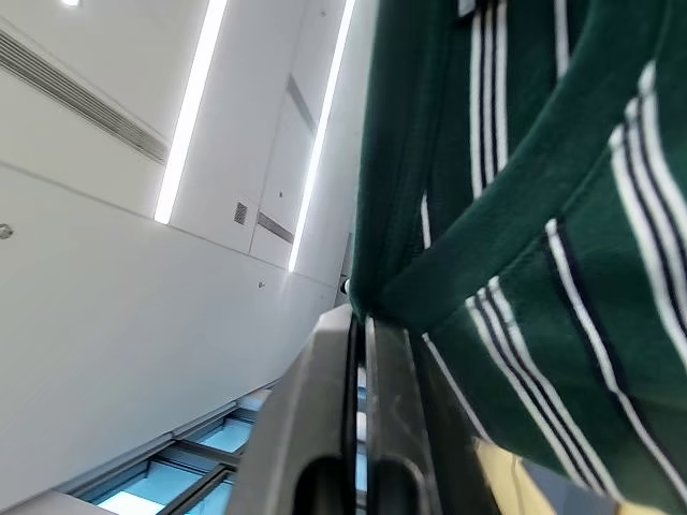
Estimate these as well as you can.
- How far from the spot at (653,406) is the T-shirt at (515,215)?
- 6.6cm
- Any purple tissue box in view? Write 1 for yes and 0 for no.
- 0
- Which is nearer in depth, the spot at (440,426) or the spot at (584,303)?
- the spot at (440,426)
